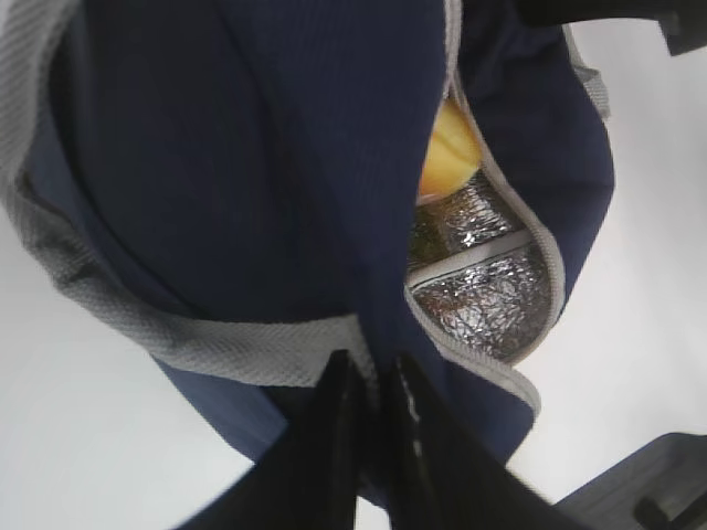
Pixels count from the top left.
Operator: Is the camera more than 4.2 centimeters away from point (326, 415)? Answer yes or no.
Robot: Yes
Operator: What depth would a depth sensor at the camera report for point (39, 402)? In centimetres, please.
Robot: 28.0
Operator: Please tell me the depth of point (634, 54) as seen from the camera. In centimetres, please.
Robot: 39.9
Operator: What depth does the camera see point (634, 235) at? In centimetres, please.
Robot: 40.0
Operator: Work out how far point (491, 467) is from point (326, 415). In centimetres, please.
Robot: 2.7
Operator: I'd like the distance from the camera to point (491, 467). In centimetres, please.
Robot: 7.5
